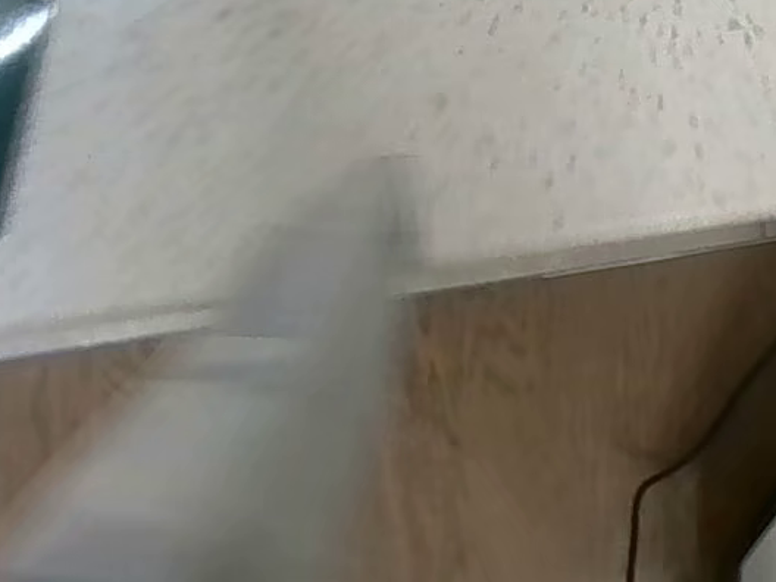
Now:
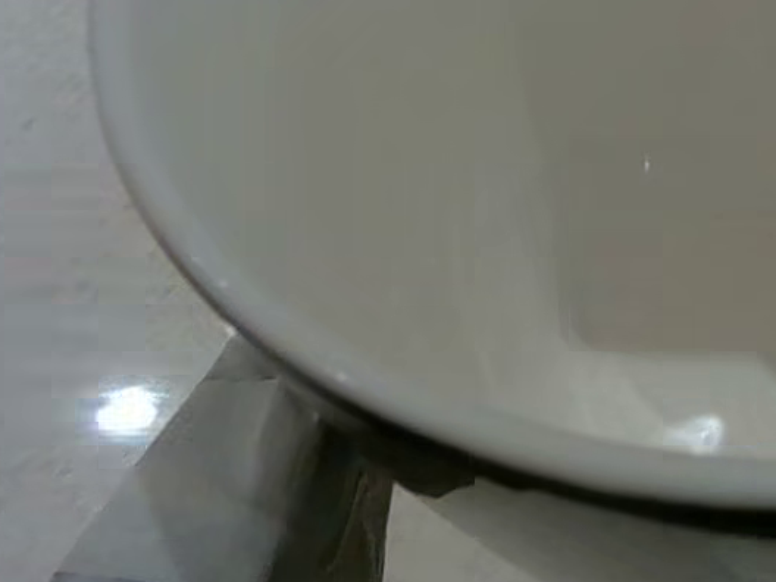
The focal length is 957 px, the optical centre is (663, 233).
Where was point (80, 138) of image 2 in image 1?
out of view
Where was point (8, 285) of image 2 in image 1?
out of view
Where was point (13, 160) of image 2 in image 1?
out of view
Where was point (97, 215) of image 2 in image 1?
out of view
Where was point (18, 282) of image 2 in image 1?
out of view
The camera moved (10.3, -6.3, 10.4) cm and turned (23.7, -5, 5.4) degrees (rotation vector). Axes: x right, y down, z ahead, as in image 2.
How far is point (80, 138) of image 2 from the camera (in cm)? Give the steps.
Same point in image 1: out of view, so can't triangulate
Depth by eye: about 22.5 cm
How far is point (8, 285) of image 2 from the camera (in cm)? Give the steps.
Same point in image 1: out of view, so can't triangulate
Depth by eye: about 20.9 cm
